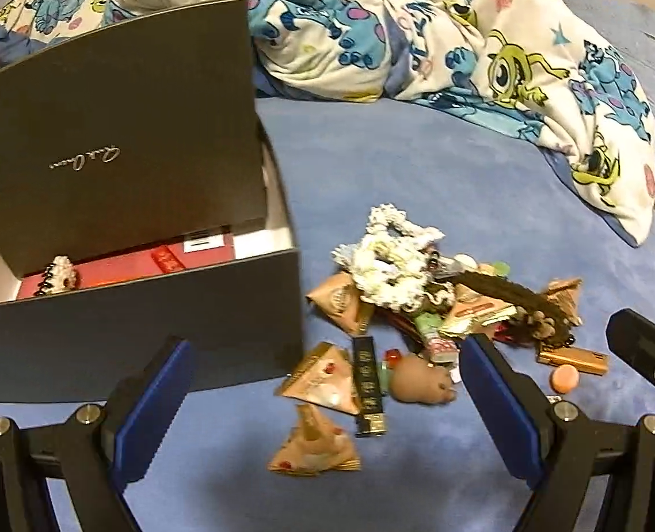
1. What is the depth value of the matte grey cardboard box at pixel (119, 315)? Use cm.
Approx. 16.2 centimeters
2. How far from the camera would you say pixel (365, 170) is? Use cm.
Approx. 45.0 centimeters
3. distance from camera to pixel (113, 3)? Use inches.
Approx. 17.3 inches
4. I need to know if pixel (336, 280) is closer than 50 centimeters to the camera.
Yes
